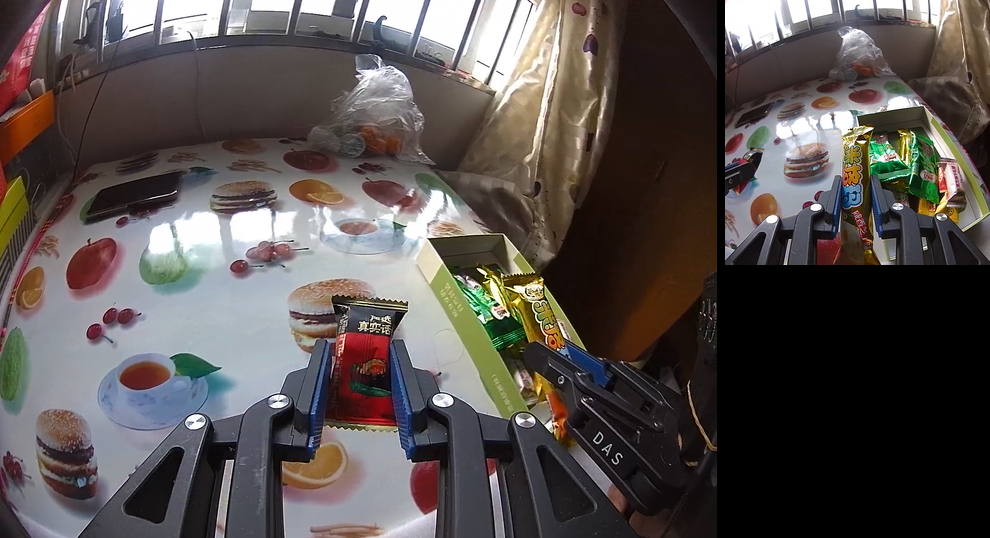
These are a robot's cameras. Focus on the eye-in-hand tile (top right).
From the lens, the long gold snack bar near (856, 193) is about 4 inches away.
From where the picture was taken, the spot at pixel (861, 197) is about 4 inches away.
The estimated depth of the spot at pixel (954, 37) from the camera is 18 inches.
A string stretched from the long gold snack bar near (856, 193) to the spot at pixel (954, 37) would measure 30 inches.
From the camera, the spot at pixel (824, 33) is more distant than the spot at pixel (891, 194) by 16 inches.
